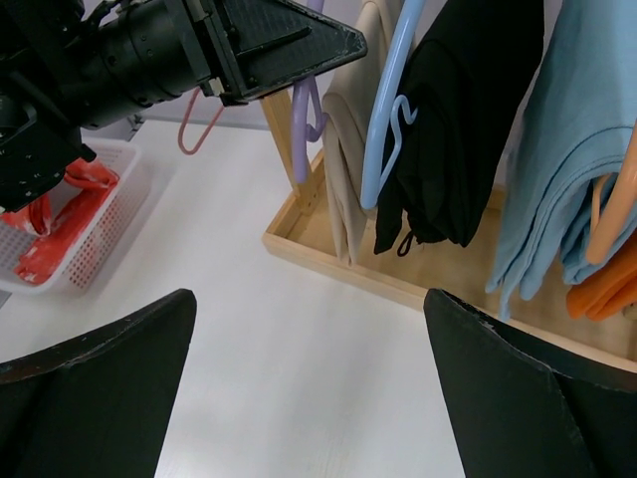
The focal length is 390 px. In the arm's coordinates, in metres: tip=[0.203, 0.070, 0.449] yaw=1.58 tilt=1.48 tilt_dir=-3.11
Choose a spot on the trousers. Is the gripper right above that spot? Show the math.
Trousers: pixel (348, 169)
Going straight down, the gripper lands at: (376, 447)
Gap right in the image ≈ 0.009 m (measured parallel to the ground, though from here the point appears left of the landing spot)
Gap up in the image ≈ 0.196 m
Image right, in the arm's axes = (cos(yaw), sin(yaw)) = (cos(1.58), sin(1.58)) = (-0.009, 1.000)
Image up, in the arm's axes = (-sin(yaw), cos(yaw)) = (-1.000, -0.009)
Move = gap right * image right + gap up * image up = 0.009 * (-0.009, 1.000) + 0.196 * (-1.000, -0.009) = (-0.196, 0.007) m
Target = tip + move = (0.203, 0.070) + (-0.196, 0.007) = (0.007, 0.077) m
Length of the move = sqrt((-0.196)^2 + 0.007^2) = 0.196 m
Lined up (within 0.02 m)? 0.196 >= 0.02, so no
